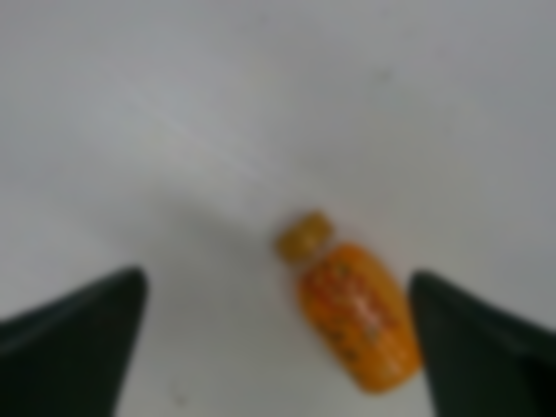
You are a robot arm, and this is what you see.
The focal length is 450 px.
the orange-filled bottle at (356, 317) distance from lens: 261 millimeters
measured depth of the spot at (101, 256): 291 millimeters
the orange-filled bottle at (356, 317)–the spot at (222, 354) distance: 106 millimeters
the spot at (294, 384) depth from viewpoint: 323 millimeters
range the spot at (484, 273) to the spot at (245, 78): 239 millimeters
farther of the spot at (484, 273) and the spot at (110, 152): the spot at (484, 273)
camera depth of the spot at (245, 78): 305 millimeters
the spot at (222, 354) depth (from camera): 311 millimeters
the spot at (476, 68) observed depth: 340 millimeters
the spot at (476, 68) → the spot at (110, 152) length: 273 millimeters
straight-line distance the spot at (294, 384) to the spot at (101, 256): 163 millimeters
